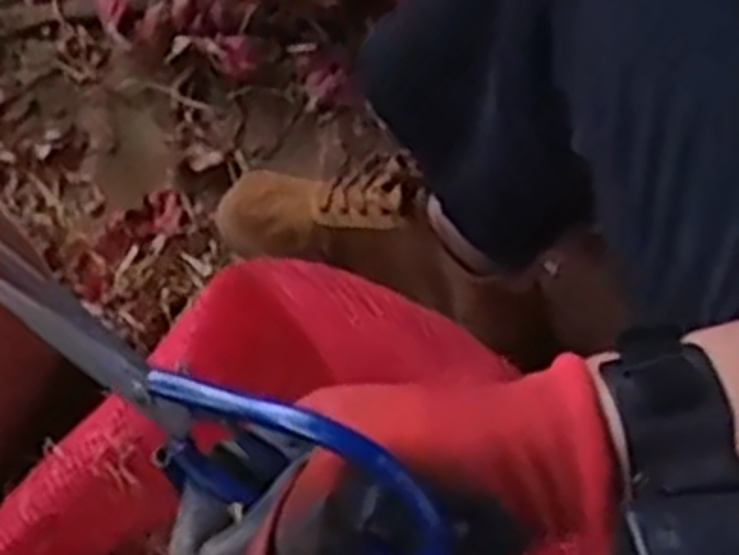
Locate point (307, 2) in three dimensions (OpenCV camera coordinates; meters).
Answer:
(-0.053, -0.237, 0.960)

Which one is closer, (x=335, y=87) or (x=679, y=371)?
(x=679, y=371)

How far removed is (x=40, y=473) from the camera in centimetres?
51.1

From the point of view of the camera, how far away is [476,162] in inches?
28.09

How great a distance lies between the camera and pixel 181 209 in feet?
3.046

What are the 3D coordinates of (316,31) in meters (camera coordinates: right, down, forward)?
(-0.046, -0.215, 0.970)

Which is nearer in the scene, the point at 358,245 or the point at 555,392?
the point at 555,392

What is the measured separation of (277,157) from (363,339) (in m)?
0.480

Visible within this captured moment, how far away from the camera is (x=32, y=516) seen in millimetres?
502

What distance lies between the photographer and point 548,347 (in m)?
0.855

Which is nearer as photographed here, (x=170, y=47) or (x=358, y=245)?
(x=358, y=245)

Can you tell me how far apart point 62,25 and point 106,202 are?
183 mm

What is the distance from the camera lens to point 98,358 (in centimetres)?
40.8

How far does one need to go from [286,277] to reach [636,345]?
0.638 feet

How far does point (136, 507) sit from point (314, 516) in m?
0.167

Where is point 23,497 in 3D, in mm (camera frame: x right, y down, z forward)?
(-156, 99, 508)

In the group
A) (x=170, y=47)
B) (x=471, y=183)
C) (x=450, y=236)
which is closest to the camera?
(x=471, y=183)

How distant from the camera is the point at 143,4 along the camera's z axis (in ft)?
3.342

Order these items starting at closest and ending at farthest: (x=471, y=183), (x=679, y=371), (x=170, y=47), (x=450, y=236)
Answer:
1. (x=679, y=371)
2. (x=471, y=183)
3. (x=450, y=236)
4. (x=170, y=47)

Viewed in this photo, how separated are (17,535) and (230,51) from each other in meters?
0.563

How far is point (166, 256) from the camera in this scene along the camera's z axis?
2.970 feet

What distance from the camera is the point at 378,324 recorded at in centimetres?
53.1

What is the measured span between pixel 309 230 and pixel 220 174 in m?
0.140
